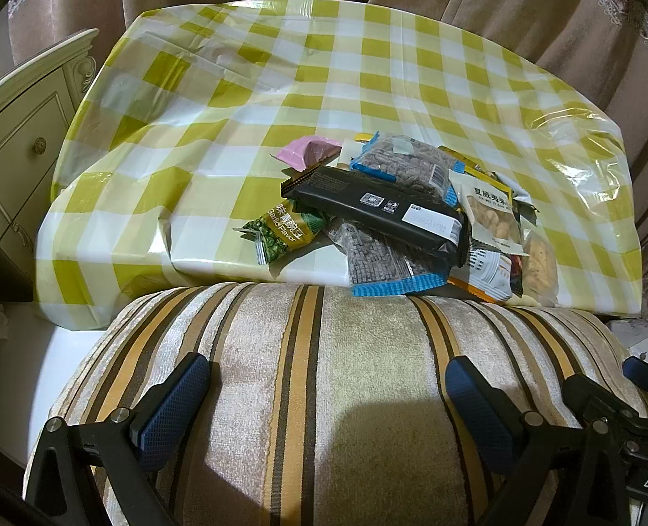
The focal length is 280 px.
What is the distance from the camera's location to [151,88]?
28.0 centimetres

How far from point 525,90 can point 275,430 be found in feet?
2.300

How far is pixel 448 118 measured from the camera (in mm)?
387

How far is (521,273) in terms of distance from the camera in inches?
7.92

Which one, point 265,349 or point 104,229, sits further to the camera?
point 104,229

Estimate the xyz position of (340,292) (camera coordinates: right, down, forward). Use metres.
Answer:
(0.009, 0.017, 0.159)

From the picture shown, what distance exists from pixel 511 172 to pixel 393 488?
403 mm

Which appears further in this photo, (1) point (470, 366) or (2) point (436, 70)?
(2) point (436, 70)

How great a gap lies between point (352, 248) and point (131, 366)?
14.4 centimetres

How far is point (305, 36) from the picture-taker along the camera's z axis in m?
0.429

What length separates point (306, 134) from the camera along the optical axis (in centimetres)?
30.6

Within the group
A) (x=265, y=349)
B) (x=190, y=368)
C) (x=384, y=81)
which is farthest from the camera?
(x=384, y=81)

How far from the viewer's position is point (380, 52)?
432mm

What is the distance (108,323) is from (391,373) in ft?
0.963

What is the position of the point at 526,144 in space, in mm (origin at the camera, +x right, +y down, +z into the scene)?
(372, -225, 388)

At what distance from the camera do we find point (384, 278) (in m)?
0.172

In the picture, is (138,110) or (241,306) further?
(138,110)

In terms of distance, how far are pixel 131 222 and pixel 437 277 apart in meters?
0.259

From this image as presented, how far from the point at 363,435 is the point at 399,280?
108 mm

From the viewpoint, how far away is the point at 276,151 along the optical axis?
0.280 meters

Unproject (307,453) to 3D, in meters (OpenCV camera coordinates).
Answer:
(-0.006, 0.063, 0.078)

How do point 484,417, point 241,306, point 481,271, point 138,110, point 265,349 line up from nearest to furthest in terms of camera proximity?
point 484,417, point 265,349, point 241,306, point 481,271, point 138,110

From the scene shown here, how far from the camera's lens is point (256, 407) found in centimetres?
9.3
